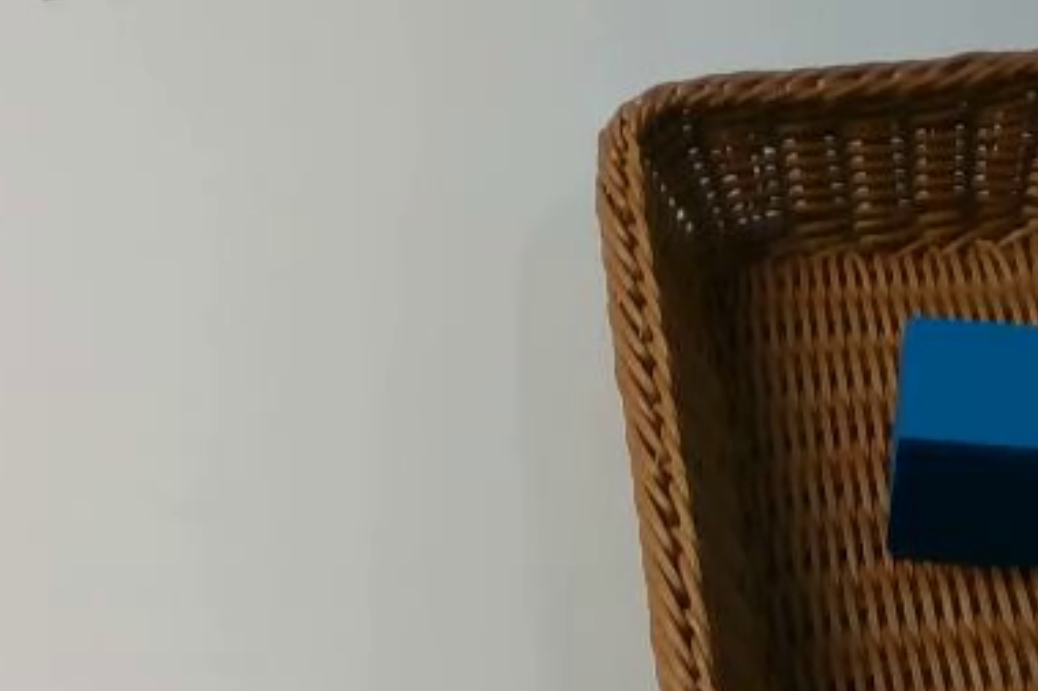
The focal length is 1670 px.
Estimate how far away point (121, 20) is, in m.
0.713
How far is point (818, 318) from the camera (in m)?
0.572
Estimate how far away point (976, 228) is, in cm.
59.9
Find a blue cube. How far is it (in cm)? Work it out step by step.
Position in the image: (987, 389)
Edge pixels: (976, 564), (994, 325)
Size in pixels = sqrt((994 - 976)**2 + (564 - 325)**2) = 240 px
Physical size ~ 7.0 cm
Depth = focal length * physical size / size in pixels = 1670 * 7.0 / 240 = 48.7 cm
